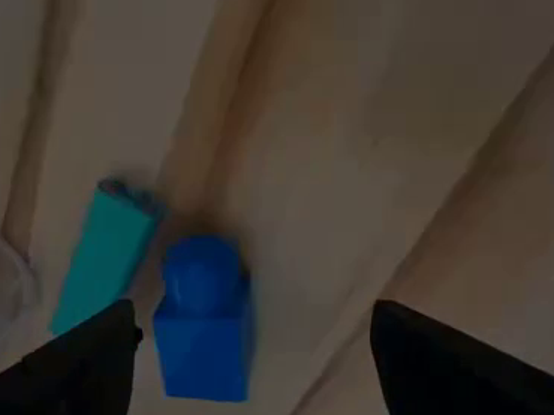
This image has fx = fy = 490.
### Suppose the teal bar near [102, 253] gets bumped leftward in the photo. Does that move it toward the centre?
no

### To crop this photo so the teal bar near [102, 253] stays in but the blue stub block near [202, 321] is cut off, which side should I trim from, left or right?
right

